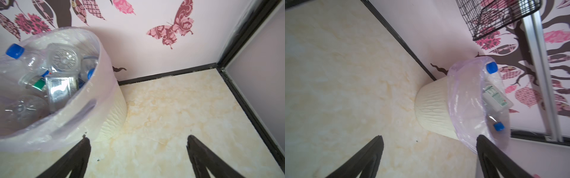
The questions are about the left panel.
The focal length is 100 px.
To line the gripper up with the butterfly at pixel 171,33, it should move 134 millimetres to the right and 80 millimetres up.
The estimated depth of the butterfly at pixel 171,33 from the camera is 390 millimetres.
